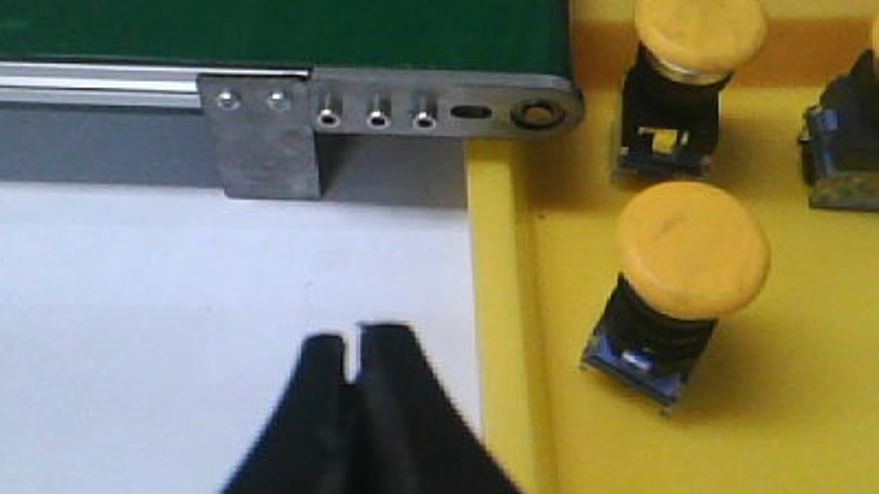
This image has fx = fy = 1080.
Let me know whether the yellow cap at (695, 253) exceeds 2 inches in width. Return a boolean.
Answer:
False
